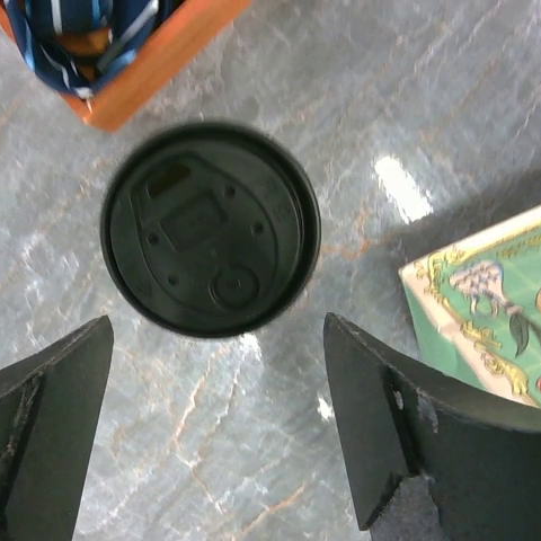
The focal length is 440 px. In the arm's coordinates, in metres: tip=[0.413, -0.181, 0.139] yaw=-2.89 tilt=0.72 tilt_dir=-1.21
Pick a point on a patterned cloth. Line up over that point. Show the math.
Patterned cloth: at (46, 21)
Where the gripper would land: (223, 309)
Gap right in the image ≈ -0.083 m
Gap up in the image ≈ 0.123 m
Image right, in the arm's axes = (cos(yaw), sin(yaw)) = (cos(-2.89), sin(-2.89)) = (-0.969, -0.249)
Image up, in the arm's axes = (-sin(yaw), cos(yaw)) = (0.249, -0.969)
Move = gap right × image right + gap up × image up = -0.083 × (-0.969, -0.249) + 0.123 × (0.249, -0.969) = (0.111, -0.099) m
New position = tip + move = (0.413, -0.181) + (0.111, -0.099) = (0.524, -0.280) m
Distance to move = √(0.111² + (-0.099)²) = 0.149 m
Lined up before moving (within 0.02 m)? 0.149 ≥ 0.02, so no
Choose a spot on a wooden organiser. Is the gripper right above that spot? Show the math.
Wooden organiser: at (196, 21)
Where the gripper would land: (223, 309)
Gap right in the image ≈ -0.017 m
Gap up in the image ≈ 0.126 m
Image right, in the arm's axes = (cos(yaw), sin(yaw)) = (cos(-2.89), sin(-2.89)) = (-0.969, -0.249)
Image up, in the arm's axes = (-sin(yaw), cos(yaw)) = (0.249, -0.969)
Move = gap right × image right + gap up × image up = -0.017 × (-0.969, -0.249) + 0.126 × (0.249, -0.969) = (0.048, -0.118) m
New position = tip + move = (0.413, -0.181) + (0.048, -0.118) = (0.461, -0.299) m
Distance to move = √(0.048² + (-0.118)²) = 0.127 m
Lined up (within 0.02 m)? 0.127 ≥ 0.02, so no
